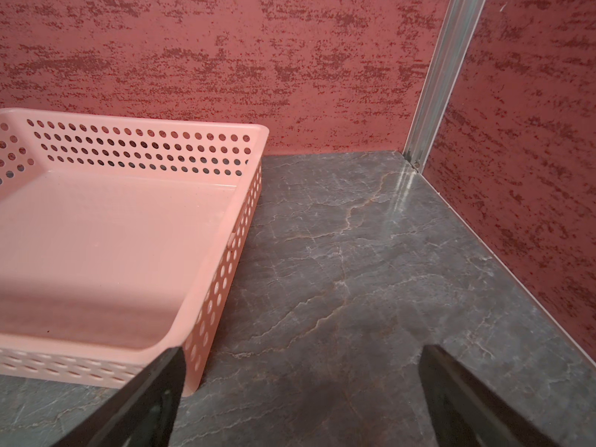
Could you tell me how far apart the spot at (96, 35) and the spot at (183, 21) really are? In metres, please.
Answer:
0.111
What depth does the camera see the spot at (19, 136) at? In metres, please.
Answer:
0.326
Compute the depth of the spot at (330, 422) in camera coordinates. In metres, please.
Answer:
0.168
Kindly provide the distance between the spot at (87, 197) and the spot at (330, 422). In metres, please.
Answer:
0.372
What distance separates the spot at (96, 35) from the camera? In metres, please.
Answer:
0.320
